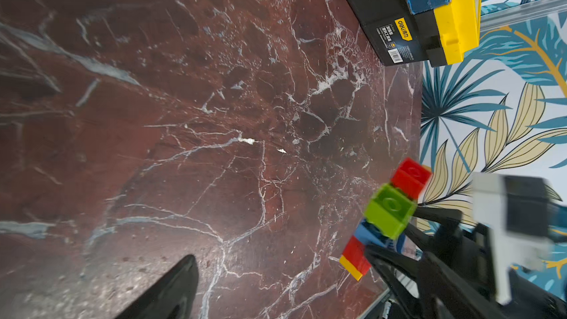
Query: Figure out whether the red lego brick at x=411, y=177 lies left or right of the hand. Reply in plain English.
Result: Right, judging by the image.
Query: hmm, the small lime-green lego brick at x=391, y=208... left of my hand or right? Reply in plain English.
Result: It's right for the small lime-green lego brick at x=391, y=208.
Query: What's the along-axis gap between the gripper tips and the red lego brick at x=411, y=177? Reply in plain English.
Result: 13.3 centimeters along the approach axis.
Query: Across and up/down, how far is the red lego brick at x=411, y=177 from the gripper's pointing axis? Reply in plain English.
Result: Aligning the claw with the red lego brick at x=411, y=177 in gripper coordinates takes 11.0 centimeters to the right and 5.7 centimeters down.
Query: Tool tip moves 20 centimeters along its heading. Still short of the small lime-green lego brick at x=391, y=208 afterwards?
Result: No.
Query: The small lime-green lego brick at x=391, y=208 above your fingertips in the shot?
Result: Yes.
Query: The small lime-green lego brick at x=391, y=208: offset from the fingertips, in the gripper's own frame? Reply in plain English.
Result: In the gripper's own frame, the offset from the fingertips to the small lime-green lego brick at x=391, y=208 is 7.5 centimeters to the right, 5.8 centimeters down and 9.1 centimeters forward.
